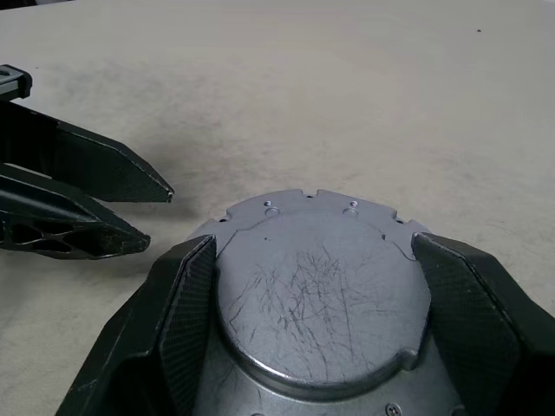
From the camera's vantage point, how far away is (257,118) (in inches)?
8.05

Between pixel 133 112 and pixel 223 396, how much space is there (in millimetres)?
191

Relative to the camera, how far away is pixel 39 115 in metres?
0.137

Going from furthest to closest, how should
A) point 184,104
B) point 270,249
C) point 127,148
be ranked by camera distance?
point 184,104 > point 127,148 > point 270,249

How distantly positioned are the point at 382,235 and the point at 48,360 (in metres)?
0.110

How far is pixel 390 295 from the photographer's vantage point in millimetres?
88

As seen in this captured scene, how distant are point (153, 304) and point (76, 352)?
0.203ft

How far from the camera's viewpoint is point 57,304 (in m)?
0.118

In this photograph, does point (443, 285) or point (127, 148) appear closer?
point (443, 285)

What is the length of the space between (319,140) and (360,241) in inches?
3.69

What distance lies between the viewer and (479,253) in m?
0.077

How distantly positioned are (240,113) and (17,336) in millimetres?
156

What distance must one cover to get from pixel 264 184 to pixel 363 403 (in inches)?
4.21

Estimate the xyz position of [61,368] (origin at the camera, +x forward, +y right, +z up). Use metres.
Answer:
(0.102, -0.064, -0.048)

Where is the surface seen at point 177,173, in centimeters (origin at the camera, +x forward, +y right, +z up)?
(17.0, -4.8, 1.7)

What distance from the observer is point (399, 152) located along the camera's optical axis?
0.174 metres

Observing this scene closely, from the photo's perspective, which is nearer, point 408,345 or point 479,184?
point 408,345

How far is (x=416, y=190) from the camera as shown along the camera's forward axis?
0.504 feet

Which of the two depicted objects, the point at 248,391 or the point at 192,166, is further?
the point at 192,166

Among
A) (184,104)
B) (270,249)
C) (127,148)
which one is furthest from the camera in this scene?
(184,104)

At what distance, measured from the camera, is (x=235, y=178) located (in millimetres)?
166

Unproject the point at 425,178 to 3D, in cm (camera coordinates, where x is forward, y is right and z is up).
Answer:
(15.8, 7.1, 1.3)

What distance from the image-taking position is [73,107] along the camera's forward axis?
22.1 centimetres
